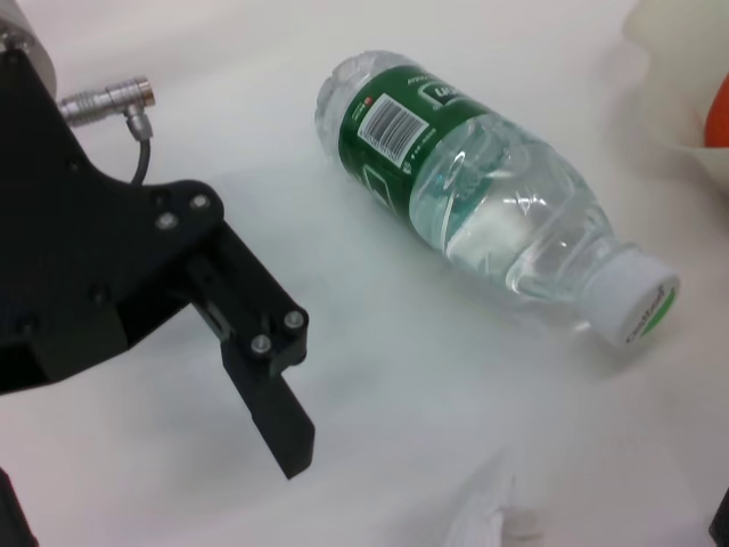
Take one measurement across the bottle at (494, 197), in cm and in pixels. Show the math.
True span ≈ 5.8 cm
Opposite edges: (446, 258), (540, 140)
Apparent span = √((540 - 446)² + (258 - 140)²) = 151 px
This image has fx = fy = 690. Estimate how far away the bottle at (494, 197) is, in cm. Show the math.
Distance = focal length × true span / apparent span = 690 × 5.8 / 151 = 26.5 cm
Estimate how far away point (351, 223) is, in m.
0.325
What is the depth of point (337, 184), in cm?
34.6
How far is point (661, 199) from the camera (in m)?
0.301
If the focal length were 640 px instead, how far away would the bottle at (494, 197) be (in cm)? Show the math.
Distance = focal length × true span / apparent span = 640 × 5.8 / 151 = 24.6 cm
